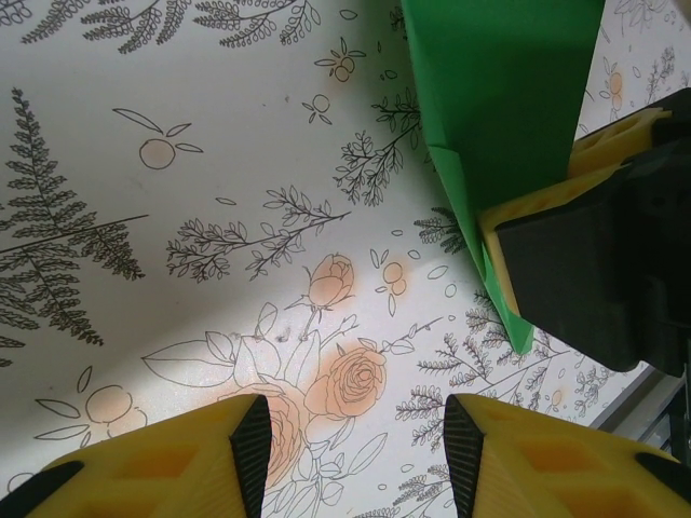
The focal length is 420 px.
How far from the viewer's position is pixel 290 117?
12.8 cm

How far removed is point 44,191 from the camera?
97 millimetres

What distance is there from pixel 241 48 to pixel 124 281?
72mm

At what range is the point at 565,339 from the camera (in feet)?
0.430

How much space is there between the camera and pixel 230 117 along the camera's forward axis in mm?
118

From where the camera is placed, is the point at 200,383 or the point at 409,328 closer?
the point at 200,383

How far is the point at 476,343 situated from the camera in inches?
7.38

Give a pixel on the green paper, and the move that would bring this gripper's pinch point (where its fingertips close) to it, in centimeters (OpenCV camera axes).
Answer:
(496, 97), offset (4.7, -8.9, 4.7)

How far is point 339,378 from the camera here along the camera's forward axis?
0.489ft

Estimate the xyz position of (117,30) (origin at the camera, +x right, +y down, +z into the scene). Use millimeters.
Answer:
(-57, -56, 101)

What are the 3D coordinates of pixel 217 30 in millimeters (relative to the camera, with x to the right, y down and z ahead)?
(-36, -63, 114)

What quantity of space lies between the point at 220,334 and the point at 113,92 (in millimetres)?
70

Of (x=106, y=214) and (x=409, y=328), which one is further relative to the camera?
(x=409, y=328)

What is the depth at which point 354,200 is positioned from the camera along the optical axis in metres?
0.144

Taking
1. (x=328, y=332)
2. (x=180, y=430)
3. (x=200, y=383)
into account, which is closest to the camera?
(x=180, y=430)

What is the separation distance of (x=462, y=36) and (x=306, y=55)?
4.9 centimetres

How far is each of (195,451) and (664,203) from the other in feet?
0.355

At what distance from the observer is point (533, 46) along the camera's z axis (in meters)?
0.130
